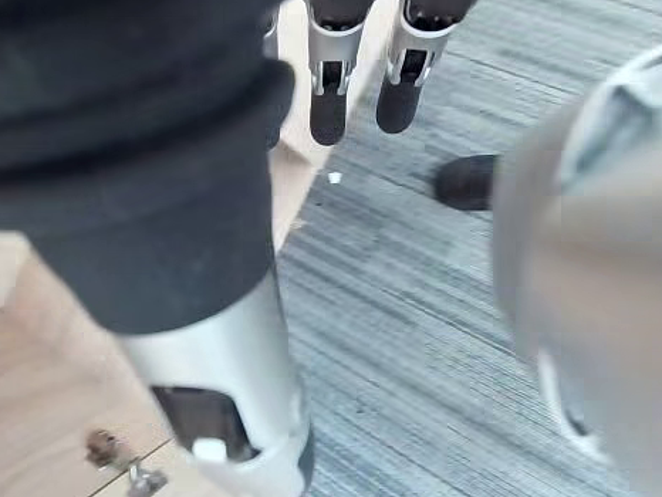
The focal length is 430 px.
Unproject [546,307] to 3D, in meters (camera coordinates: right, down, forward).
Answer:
(0.073, 0.020, 0.158)

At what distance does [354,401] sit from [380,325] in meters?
0.110

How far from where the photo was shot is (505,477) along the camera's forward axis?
0.565m

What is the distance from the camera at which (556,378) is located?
0.538 ft

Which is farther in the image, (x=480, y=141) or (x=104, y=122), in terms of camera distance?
(x=480, y=141)

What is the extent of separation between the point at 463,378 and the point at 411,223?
208 millimetres

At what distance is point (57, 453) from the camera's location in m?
0.433

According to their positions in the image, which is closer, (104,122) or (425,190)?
(104,122)

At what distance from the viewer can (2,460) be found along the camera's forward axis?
38.8 centimetres

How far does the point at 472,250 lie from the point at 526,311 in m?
0.419

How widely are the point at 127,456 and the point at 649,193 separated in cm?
55.0

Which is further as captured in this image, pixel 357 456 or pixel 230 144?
pixel 357 456

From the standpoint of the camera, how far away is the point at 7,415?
43.6 centimetres

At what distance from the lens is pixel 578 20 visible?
0.558 m

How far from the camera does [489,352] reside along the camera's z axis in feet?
1.874

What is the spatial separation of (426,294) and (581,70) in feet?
1.084

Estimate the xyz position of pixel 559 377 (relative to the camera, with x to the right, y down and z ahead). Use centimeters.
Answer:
(7.9, 4.5, 16.3)

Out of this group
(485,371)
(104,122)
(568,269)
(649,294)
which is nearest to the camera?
(104,122)

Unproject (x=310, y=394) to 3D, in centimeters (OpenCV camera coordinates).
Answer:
(-3.1, 20.6, 61.6)

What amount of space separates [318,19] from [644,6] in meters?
0.591

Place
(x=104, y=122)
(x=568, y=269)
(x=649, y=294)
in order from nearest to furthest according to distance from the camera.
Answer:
1. (x=104, y=122)
2. (x=649, y=294)
3. (x=568, y=269)

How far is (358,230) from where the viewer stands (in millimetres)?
607

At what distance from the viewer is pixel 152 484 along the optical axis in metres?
0.476
